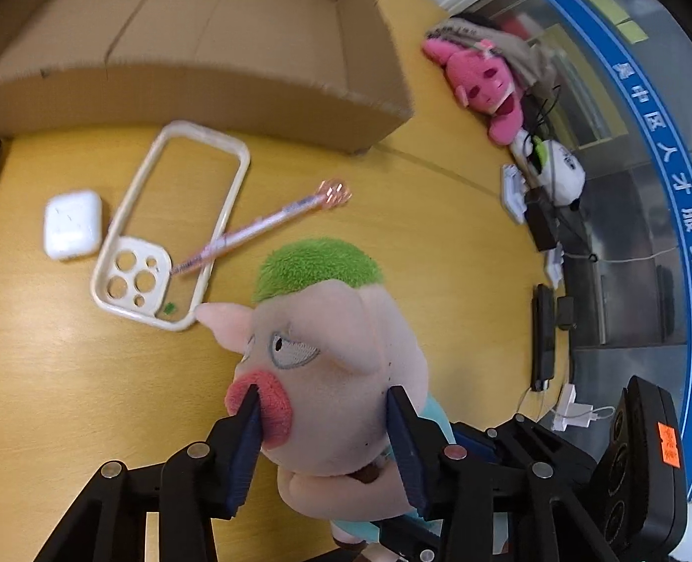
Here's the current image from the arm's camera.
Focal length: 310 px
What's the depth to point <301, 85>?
Approximately 17.0 cm
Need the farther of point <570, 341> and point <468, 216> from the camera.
Point <570, 341>
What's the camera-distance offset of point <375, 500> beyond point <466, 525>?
Approximately 5.6 cm
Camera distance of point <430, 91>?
Approximately 40.7 cm
